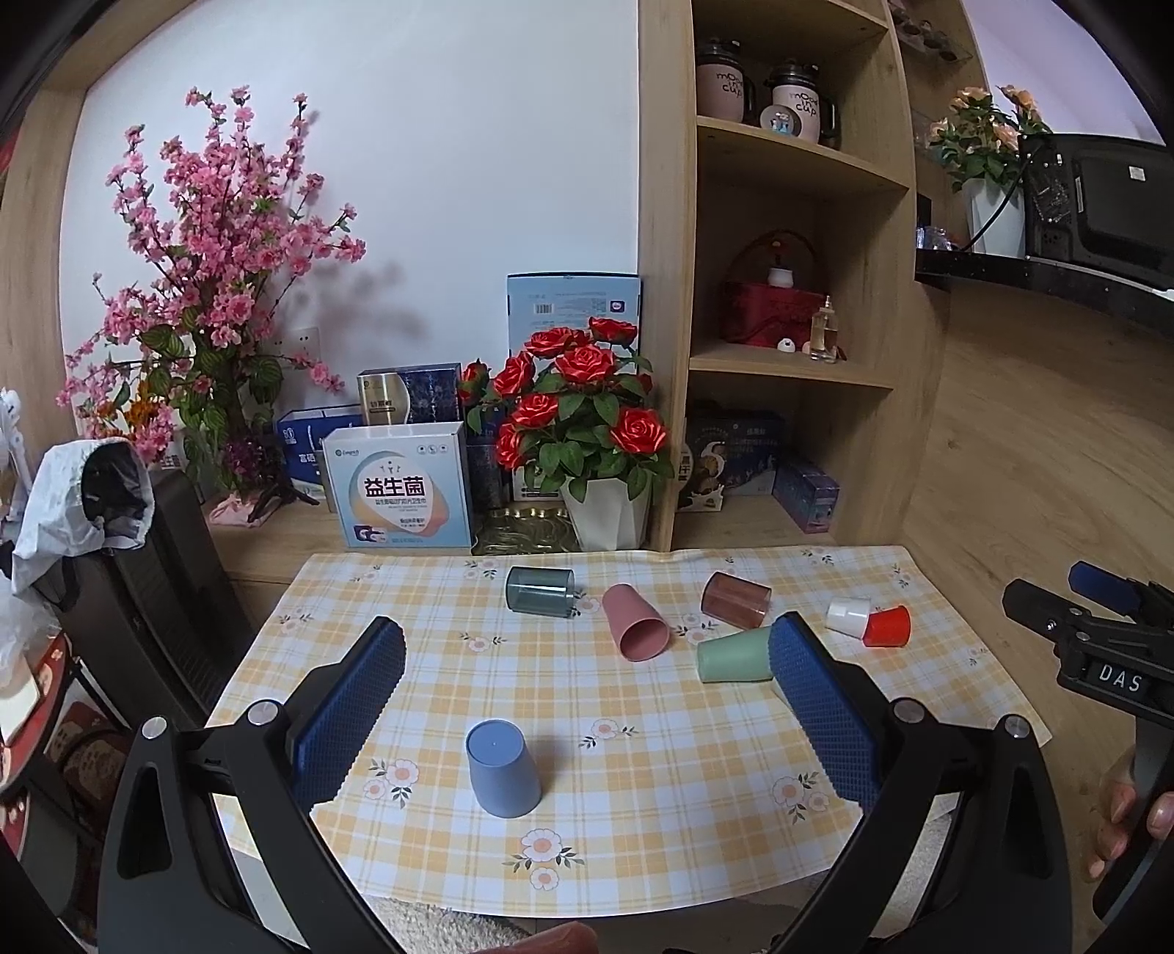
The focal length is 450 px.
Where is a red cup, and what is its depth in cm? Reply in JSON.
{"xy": [633, 647], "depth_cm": 56.5}
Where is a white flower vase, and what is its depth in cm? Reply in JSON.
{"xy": [609, 521], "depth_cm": 73.2}
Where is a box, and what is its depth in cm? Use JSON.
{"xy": [397, 478], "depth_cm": 75.5}
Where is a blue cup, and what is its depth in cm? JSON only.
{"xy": [503, 773], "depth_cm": 31.8}
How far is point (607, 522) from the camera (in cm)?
73.2
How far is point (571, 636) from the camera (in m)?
0.59
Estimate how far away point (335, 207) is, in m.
0.76
